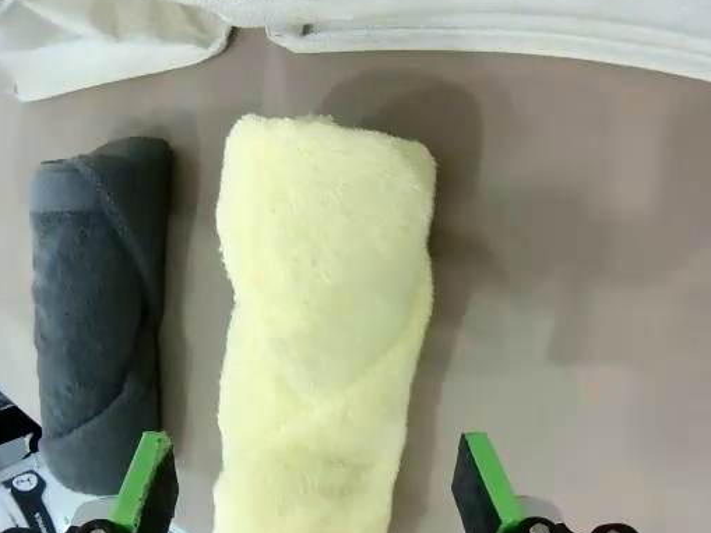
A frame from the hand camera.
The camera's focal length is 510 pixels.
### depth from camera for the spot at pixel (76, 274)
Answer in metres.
It's 0.240 meters away.

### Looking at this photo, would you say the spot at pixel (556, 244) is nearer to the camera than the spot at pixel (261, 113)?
Yes.

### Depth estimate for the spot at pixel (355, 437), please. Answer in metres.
The spot at pixel (355, 437) sits about 0.181 meters away.

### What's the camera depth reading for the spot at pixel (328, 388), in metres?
Close to 0.173 meters.

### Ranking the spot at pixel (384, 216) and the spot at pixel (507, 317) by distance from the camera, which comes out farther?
The spot at pixel (507, 317), it's more distant.

